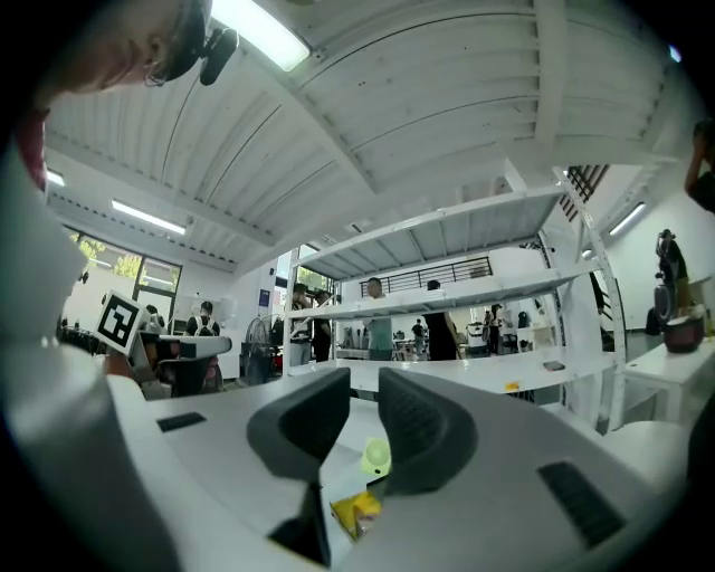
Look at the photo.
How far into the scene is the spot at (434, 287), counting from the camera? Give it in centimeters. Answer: around 230.1 cm
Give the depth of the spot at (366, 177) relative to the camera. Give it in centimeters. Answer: around 161.7 cm
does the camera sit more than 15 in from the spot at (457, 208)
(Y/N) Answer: Y
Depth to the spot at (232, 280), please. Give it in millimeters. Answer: around 3549 mm
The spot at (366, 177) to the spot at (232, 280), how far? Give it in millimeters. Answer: around 3920 mm
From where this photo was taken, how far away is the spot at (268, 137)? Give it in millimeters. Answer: around 1132 mm
